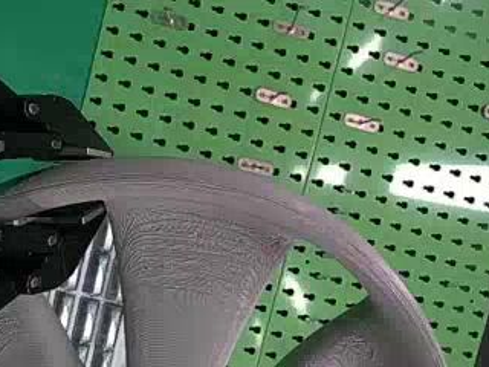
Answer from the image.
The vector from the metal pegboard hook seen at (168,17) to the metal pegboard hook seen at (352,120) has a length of 43.4 centimeters.
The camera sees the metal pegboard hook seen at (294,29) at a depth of 68.8 centimeters.
